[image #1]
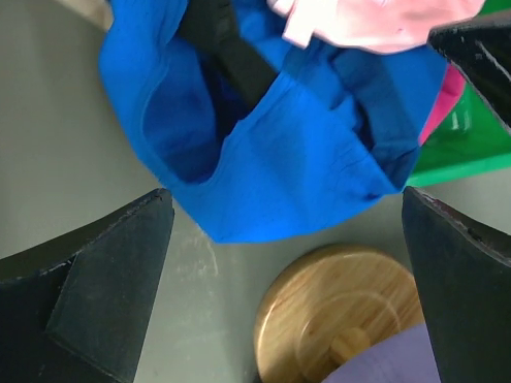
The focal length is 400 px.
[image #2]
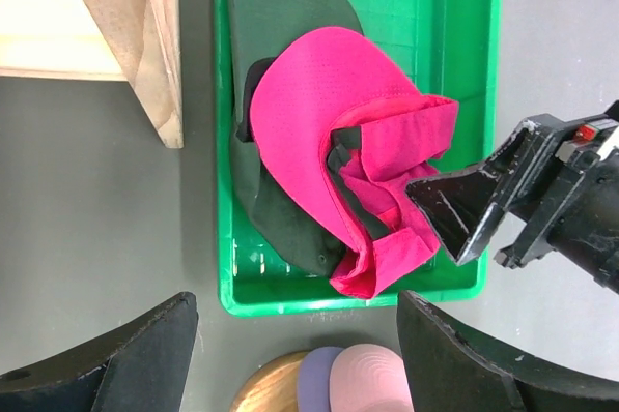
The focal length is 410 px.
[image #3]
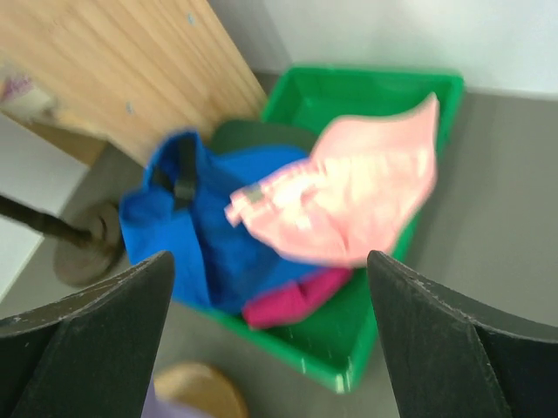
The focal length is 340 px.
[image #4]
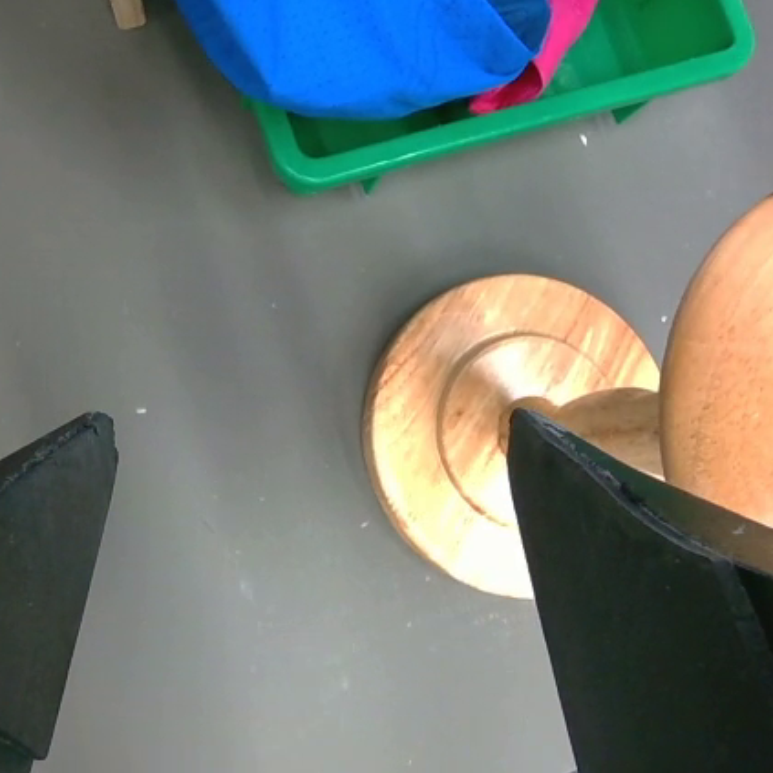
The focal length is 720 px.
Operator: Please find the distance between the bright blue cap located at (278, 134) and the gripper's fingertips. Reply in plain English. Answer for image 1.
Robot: 4.7 cm, roughly.
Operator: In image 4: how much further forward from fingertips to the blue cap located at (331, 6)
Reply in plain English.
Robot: Around 16.3 cm to go.
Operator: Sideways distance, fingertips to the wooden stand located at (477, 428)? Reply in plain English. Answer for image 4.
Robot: I'd say 7.9 cm to the right.
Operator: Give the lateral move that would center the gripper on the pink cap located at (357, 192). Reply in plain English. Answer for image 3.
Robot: 9.8 cm to the right, roughly.
